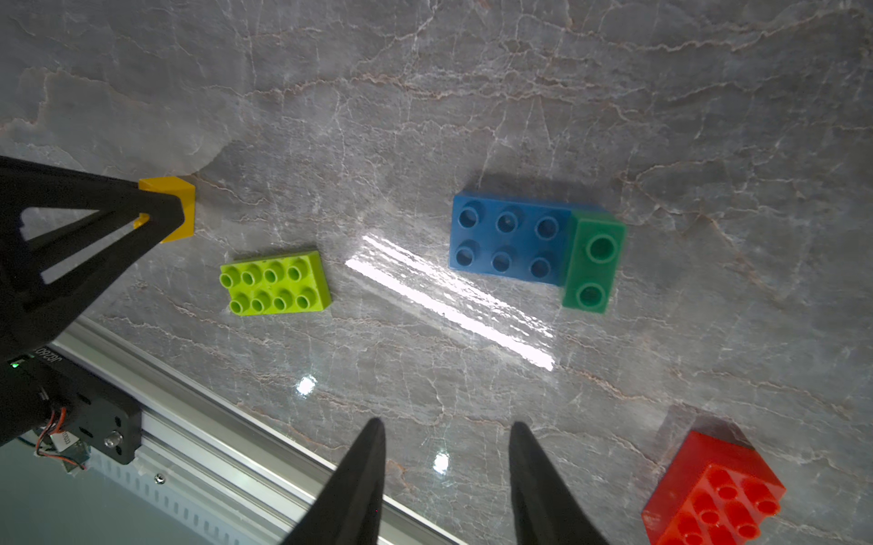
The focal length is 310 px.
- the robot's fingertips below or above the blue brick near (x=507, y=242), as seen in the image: Below.
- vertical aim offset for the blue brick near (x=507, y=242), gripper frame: 1.5 inches up.
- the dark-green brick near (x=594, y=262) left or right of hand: Right.
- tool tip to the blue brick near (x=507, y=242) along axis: 2.3 inches.
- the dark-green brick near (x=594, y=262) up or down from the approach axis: Up.
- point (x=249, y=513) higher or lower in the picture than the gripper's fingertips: Lower.
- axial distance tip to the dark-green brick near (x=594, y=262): 1.3 inches.
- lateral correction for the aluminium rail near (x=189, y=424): Left.
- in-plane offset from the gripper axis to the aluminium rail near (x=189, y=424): 8.2 inches left, 5.2 inches down.
